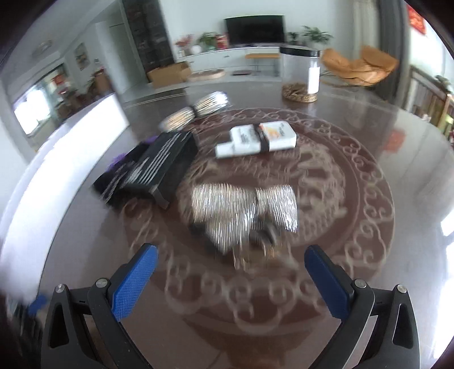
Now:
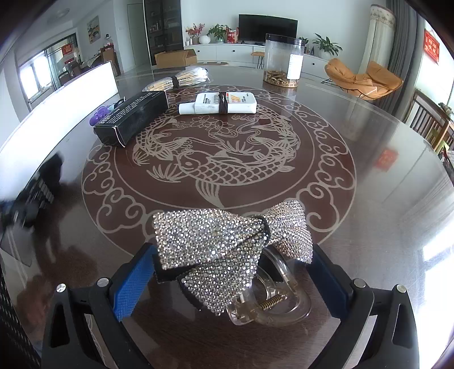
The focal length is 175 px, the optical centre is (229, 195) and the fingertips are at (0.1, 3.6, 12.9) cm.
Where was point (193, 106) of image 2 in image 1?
[233, 148]
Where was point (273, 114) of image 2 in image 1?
[311, 144]
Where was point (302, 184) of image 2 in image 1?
[356, 225]
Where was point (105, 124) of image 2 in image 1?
[139, 183]
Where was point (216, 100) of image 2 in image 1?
[254, 136]
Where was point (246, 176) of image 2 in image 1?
[311, 230]
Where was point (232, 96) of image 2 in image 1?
[269, 129]
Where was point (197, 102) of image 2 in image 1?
[236, 142]
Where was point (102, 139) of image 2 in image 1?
[136, 195]
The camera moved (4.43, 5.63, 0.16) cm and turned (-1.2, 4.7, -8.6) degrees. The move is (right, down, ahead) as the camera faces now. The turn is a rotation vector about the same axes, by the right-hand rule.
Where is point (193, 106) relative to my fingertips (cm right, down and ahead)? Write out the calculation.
Same point in image 1: (233, 148)
Lens distortion: too large to triangulate
Estimated depth ≈ 21.2 cm
Right of the camera ≈ -4.9 cm
Down from the camera ≈ -12.0 cm
Offset = (right, down, depth) - fingertips = (-4.9, -12.0, 21.2) - (0.1, 3.6, 12.9) = (-5.0, -15.6, 8.3) cm
Would closing now pinch that exact spot? no
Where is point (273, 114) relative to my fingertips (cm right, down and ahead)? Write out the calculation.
Same point in image 1: (311, 144)
Lens distortion: too large to triangulate
Estimated depth ≈ 22.9 cm
Right of the camera ≈ 6.4 cm
Down from the camera ≈ -11.6 cm
Offset = (right, down, depth) - fingertips = (6.4, -11.6, 22.9) - (0.1, 3.6, 12.9) = (6.3, -15.2, 10.0) cm
Would closing now pinch that exact spot? no
